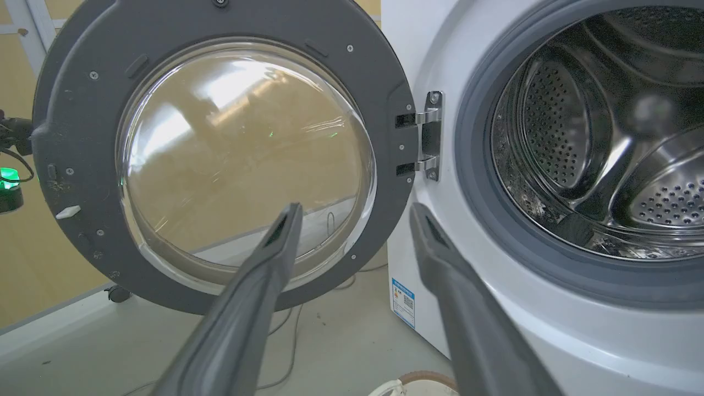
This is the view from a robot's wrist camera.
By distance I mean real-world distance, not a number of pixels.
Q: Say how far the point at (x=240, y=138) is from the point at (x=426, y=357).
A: 60.3 centimetres.
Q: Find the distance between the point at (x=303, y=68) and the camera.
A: 31.1 centimetres.
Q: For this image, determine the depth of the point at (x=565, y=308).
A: 35.0 centimetres.
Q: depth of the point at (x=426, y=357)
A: 60.7 centimetres.
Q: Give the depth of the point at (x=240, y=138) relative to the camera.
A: 31.5 centimetres.
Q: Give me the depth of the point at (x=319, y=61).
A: 32.1 centimetres.
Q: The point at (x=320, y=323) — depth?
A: 72.3 centimetres.
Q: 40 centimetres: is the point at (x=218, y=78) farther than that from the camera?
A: No.
